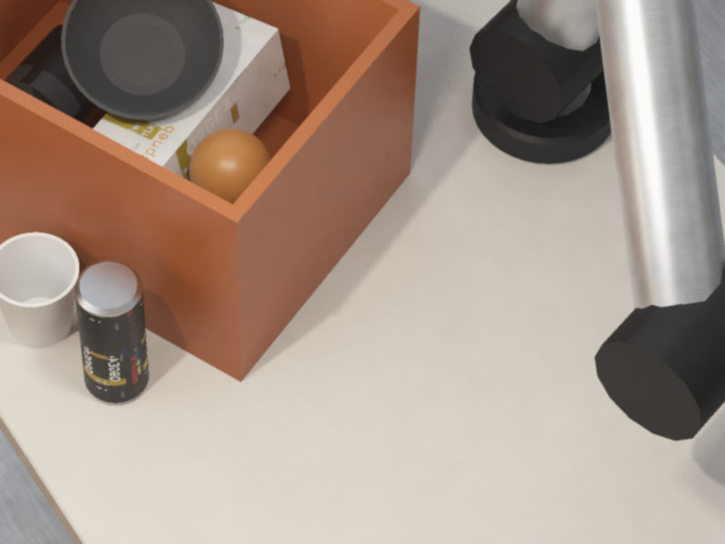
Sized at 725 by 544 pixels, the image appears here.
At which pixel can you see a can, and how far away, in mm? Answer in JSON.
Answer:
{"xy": [112, 331], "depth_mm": 2146}

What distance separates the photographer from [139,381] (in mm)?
2220

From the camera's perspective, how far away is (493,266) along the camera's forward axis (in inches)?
91.50

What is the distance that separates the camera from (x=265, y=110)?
229.2 centimetres

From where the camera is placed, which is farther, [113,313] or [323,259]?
[323,259]

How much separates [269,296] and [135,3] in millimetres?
263

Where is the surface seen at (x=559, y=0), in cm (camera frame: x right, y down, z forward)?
(16.1, -22.2, 224.1)

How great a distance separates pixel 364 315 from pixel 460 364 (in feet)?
0.304

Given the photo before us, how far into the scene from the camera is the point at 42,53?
2350 millimetres

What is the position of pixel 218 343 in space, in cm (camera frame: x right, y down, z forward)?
(-11.6, 5.8, 222.4)

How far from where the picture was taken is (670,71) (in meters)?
2.054

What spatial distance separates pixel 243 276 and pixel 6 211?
248 mm

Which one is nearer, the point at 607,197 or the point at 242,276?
the point at 242,276

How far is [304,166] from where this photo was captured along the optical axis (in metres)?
2.142

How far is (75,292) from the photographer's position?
2139 millimetres

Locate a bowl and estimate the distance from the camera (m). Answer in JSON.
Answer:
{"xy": [142, 53], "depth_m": 2.233}

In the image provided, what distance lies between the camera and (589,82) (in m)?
2.343

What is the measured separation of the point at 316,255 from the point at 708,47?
1.282m
